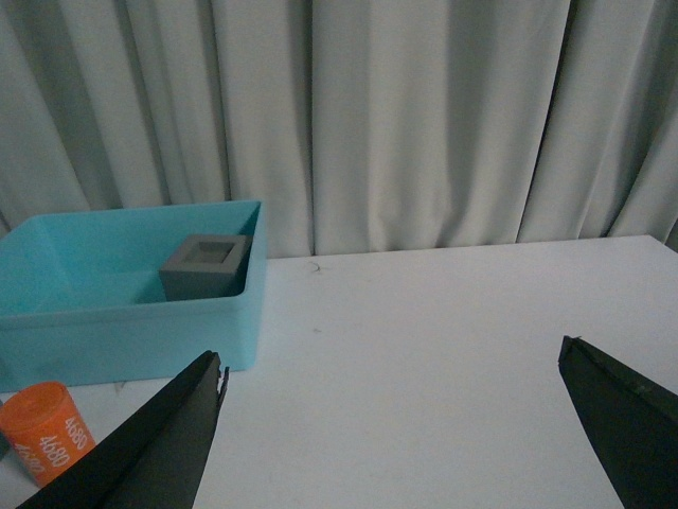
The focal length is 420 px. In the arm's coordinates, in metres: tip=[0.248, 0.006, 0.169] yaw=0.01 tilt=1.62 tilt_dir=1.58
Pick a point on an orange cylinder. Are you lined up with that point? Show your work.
Orange cylinder: pixel (42, 429)
Going straight down, the gripper lands: below the image
Gap right in the image ≈ -0.237 m
Gap up in the image ≈ 0.137 m
Image right, in the arm's axes = (cos(yaw), sin(yaw)) = (cos(0.01), sin(0.01)) = (1.000, 0.010)
Image up, in the arm's axes = (-sin(yaw), cos(yaw)) = (-0.010, 1.000)
Move = gap right · image right + gap up · image up = -0.237 · (1.000, 0.010) + 0.137 · (-0.010, 1.000) = (-0.238, 0.135) m
Target = tip + move = (0.248, 0.006) + (-0.238, 0.135) = (0.010, 0.141) m
Length of the move = √((-0.238)² + 0.135²) = 0.274 m
Lined up (within 0.02 m)? 0.274 ≥ 0.02, so no
